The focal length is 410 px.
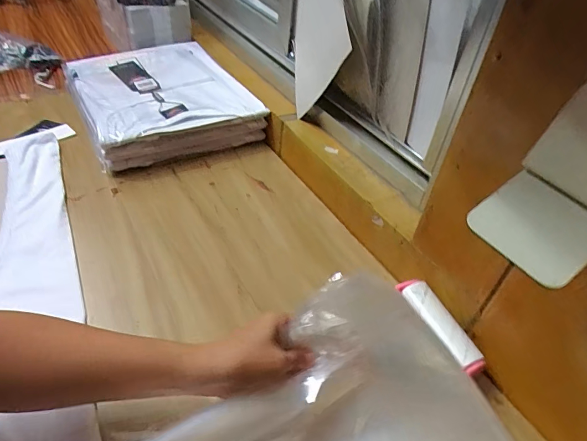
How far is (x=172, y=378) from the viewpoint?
323 millimetres

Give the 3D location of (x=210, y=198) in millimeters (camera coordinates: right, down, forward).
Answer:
(-121, -33, 603)

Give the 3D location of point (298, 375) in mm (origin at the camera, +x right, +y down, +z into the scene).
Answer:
(5, 136, 363)

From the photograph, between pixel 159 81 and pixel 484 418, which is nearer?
pixel 484 418

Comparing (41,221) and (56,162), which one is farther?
(56,162)

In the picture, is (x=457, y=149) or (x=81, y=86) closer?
(x=457, y=149)

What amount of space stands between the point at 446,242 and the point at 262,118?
1.245 feet

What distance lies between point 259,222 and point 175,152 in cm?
18.8

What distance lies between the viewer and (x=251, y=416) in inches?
12.98

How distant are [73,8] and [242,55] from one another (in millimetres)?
662

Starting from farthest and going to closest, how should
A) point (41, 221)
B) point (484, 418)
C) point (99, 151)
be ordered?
point (99, 151) → point (41, 221) → point (484, 418)

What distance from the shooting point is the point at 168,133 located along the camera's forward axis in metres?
0.625

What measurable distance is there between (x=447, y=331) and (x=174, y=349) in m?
0.272

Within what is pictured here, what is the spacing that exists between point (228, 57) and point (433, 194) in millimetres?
593

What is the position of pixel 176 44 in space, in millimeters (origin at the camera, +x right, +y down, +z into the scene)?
(-242, -364, 854)

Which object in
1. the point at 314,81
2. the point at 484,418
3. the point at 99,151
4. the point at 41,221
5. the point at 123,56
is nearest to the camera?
the point at 484,418

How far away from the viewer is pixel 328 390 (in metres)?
0.371

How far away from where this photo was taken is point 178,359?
32.5 cm

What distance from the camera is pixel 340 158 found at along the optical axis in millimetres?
595

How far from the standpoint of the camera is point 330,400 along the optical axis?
370mm

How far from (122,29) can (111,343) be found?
2.876ft

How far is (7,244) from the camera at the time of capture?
0.511 m

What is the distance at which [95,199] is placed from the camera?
0.600 metres
